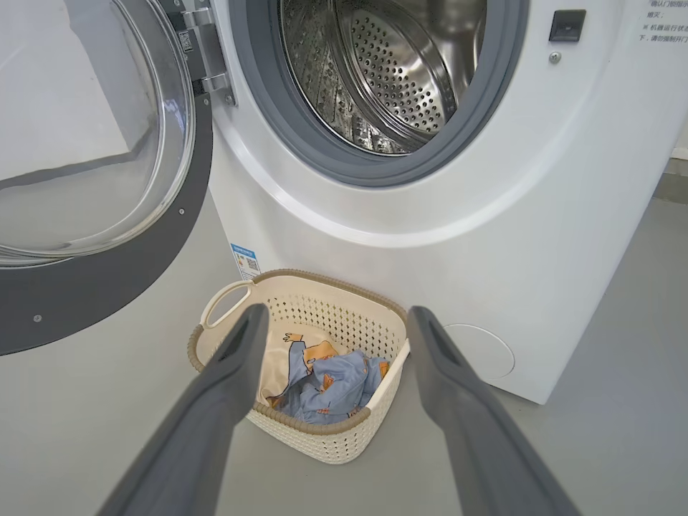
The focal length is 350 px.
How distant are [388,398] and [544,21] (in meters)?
0.401

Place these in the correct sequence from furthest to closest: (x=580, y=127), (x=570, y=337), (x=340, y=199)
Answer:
1. (x=340, y=199)
2. (x=570, y=337)
3. (x=580, y=127)

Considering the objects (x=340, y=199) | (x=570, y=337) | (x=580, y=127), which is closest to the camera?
(x=580, y=127)

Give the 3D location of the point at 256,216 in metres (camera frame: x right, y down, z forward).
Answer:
(-0.145, -0.068, 0.585)

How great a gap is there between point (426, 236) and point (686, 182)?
0.813 meters

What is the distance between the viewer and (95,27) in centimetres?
33.0

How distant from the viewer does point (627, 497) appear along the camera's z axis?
41.3 cm

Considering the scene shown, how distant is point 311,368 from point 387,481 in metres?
0.167

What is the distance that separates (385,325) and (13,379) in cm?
67.7

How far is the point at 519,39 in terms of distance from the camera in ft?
0.935

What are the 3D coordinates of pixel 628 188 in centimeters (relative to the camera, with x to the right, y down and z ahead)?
(22.7, -5.6, 29.0)

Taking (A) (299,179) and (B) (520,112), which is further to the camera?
(A) (299,179)

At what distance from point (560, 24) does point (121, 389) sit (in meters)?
0.738

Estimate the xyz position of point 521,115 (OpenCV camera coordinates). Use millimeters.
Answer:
(154, -125, 315)

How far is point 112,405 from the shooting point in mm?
554

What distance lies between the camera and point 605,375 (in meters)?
0.540

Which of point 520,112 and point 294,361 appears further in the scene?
point 294,361

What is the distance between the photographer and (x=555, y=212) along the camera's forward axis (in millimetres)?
331

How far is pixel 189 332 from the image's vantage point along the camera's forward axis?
67.1 cm

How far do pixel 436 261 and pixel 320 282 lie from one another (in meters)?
0.203

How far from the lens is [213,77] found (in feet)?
1.432

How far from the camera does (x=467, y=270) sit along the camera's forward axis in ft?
1.382

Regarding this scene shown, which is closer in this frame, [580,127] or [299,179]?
[580,127]
